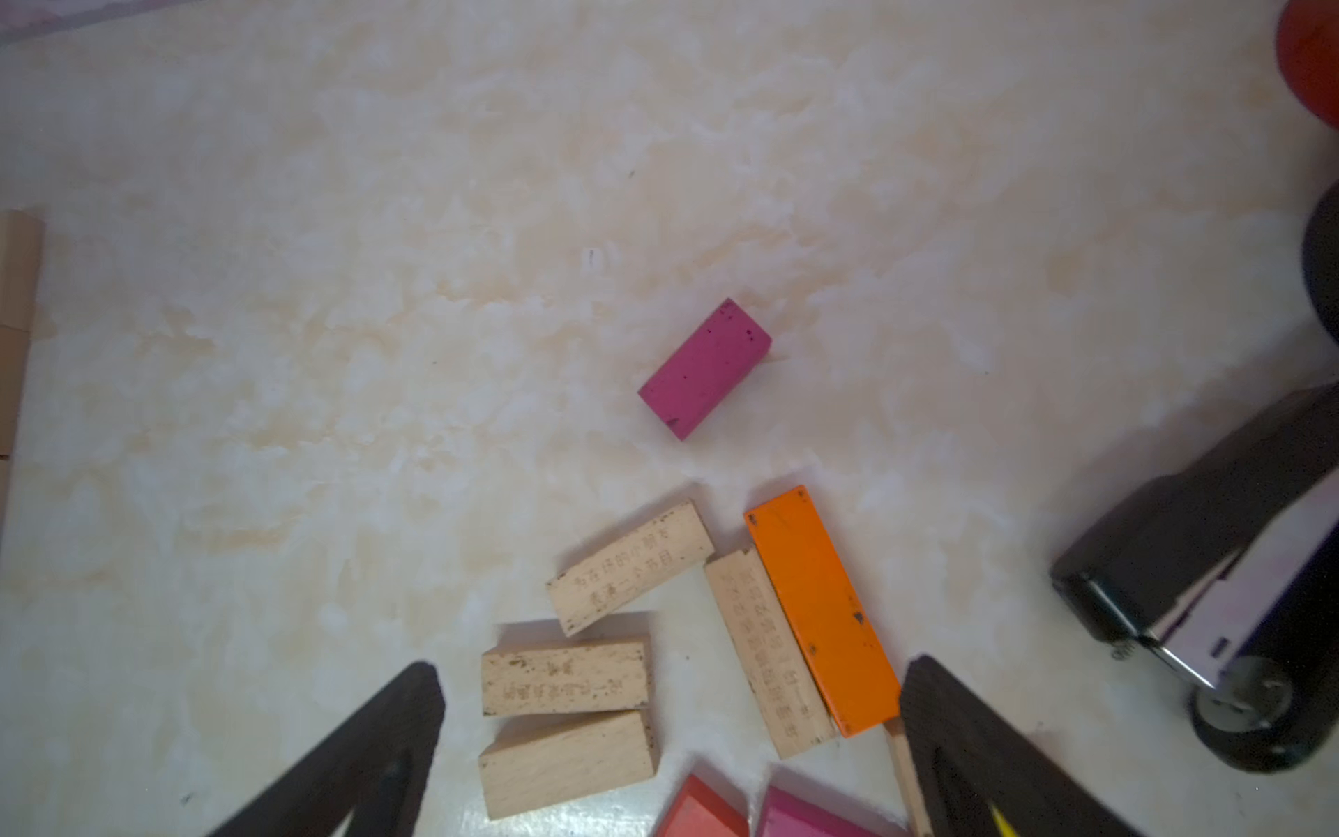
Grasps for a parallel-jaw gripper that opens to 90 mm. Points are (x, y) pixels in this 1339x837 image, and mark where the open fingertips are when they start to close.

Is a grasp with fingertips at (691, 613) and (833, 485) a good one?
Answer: Yes

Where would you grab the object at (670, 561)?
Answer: [[709, 621], [856, 559]]

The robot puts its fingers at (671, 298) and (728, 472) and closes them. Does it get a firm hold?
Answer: Yes

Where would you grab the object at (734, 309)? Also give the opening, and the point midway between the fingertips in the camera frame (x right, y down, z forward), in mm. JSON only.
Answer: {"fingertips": [[669, 336], [744, 413]], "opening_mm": 51, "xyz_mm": [20, -20, 226]}

